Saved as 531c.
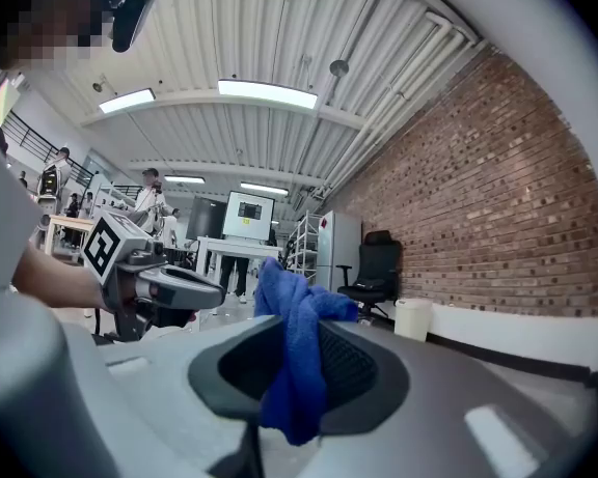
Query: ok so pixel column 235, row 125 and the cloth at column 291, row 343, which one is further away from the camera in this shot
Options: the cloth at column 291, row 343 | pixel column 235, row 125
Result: pixel column 235, row 125
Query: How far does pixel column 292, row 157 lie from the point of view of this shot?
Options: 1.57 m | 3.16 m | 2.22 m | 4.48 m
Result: 3.16 m
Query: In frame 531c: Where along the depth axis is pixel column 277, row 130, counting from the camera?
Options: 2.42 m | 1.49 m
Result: 2.42 m
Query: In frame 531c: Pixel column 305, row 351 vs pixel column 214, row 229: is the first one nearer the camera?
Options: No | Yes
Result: Yes
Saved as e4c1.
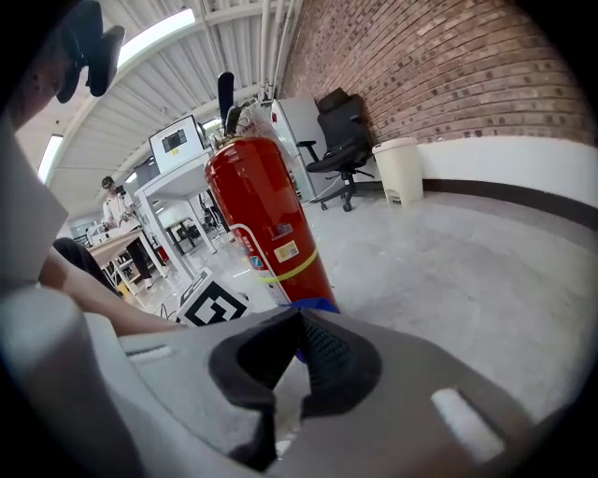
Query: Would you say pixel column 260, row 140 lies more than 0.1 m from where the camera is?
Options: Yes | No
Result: Yes
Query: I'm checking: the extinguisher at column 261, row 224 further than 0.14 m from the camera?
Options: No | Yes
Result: Yes
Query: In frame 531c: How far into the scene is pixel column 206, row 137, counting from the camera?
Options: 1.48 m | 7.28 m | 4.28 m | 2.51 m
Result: 2.51 m
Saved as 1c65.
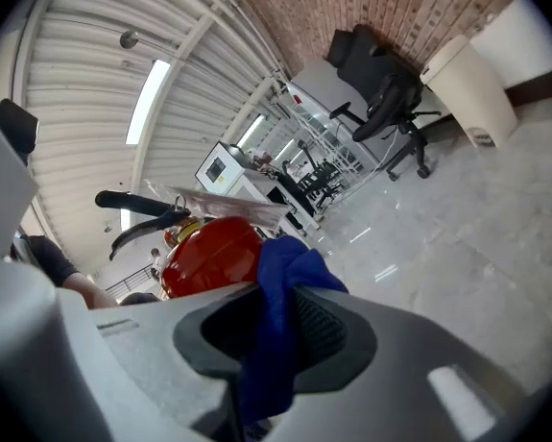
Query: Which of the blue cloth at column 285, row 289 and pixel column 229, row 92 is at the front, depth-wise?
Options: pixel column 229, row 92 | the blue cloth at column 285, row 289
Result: the blue cloth at column 285, row 289
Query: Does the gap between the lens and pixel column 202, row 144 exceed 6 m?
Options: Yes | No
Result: No
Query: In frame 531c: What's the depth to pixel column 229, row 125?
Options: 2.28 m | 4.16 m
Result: 2.28 m
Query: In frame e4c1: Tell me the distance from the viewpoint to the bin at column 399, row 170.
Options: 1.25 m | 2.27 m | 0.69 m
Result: 0.69 m
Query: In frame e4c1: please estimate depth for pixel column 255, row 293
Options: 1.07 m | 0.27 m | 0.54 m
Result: 0.54 m
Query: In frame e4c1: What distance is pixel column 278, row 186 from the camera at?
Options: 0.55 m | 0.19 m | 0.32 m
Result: 0.19 m
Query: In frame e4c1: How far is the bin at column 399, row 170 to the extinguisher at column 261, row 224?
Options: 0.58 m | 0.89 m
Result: 0.89 m
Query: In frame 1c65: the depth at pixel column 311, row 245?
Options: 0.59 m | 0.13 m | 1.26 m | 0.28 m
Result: 1.26 m
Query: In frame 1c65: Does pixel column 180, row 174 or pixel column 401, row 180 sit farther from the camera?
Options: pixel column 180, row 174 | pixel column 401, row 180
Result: pixel column 180, row 174
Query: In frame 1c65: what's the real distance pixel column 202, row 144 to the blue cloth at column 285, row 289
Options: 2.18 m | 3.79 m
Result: 3.79 m
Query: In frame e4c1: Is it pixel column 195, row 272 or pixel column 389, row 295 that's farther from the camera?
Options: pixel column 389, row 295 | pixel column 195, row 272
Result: pixel column 195, row 272
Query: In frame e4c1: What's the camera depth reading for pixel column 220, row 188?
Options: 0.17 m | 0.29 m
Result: 0.17 m
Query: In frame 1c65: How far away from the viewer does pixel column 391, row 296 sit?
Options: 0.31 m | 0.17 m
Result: 0.31 m
